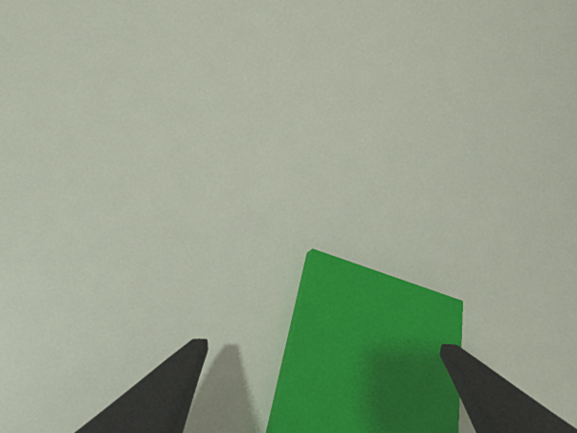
Operator: Not the pixel distance, the real one: how far is the spot at pixel (446, 208) from the tile at (366, 363), in m? Answer in JSON.
Robot: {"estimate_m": 0.097}
Operator: Quick check: how far is the spot at pixel (233, 425) from the spot at pixel (145, 83), in m? Answer in JSON.
Robot: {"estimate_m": 0.146}
Operator: How far does the tile at (366, 363) lie from the point of view of this shot, in m? Answer in JSON.
Robot: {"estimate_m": 0.150}
Operator: The spot at pixel (233, 425) — depth, in m? Answer in JSON.
Robot: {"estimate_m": 0.134}
Operator: Camera-to-spot at pixel (145, 83) range, in m? Answer in JSON.
Robot: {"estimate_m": 0.172}
Operator: Compute the depth of the spot at pixel (446, 208) in camera coordinates. In m, please. Answer in JSON.
Robot: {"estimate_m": 0.201}
Operator: Tell me the distance from the viewpoint to the spot at pixel (428, 148). In m, please. Answer in JSON.
Robot: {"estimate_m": 0.213}
Operator: Work out which of the spot at pixel (513, 125) and the spot at pixel (2, 97) is closer to the camera. Answer in JSON.
Robot: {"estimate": "spot at pixel (2, 97)"}
